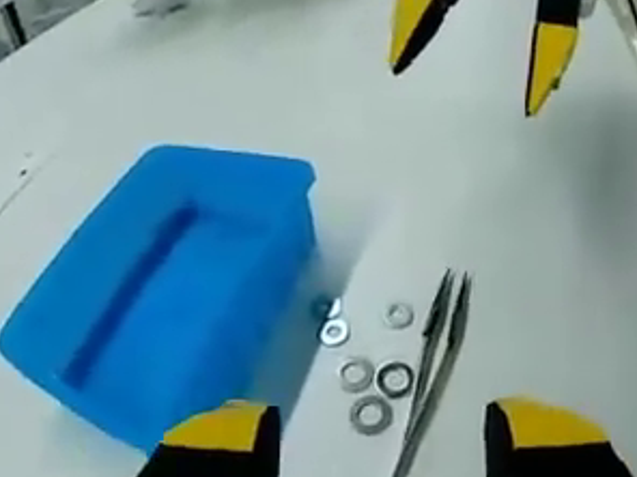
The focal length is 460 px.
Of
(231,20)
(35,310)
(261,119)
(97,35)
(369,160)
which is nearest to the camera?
(35,310)

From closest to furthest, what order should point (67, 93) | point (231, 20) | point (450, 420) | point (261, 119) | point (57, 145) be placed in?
point (450, 420), point (261, 119), point (57, 145), point (67, 93), point (231, 20)

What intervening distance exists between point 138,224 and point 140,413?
0.393ft

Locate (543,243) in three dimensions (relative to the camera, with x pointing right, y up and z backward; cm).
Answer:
(13.1, -0.5, -24.3)

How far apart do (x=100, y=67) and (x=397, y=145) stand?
0.485 meters

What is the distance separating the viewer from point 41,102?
21.07 inches

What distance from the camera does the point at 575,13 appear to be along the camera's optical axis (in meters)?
0.174

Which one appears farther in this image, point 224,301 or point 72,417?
point 72,417

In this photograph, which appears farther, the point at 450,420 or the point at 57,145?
the point at 57,145

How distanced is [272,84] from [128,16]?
0.555 m

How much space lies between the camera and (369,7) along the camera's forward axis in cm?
55.6

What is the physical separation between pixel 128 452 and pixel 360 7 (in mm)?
576

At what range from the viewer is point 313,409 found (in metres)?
0.202

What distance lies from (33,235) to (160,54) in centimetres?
33.3

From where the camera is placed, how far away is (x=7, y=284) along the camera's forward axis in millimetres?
293

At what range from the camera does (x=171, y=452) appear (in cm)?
8.7

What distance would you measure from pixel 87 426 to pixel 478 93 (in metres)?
0.385

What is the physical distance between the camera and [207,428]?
0.096 metres

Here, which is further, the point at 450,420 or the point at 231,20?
the point at 231,20

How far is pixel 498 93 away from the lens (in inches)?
14.18

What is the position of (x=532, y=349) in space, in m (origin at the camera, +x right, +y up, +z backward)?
(0.103, -0.056, -0.200)

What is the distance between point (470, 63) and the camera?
407 mm

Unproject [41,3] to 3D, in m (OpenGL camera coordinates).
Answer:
(-2.022, 1.574, -2.453)
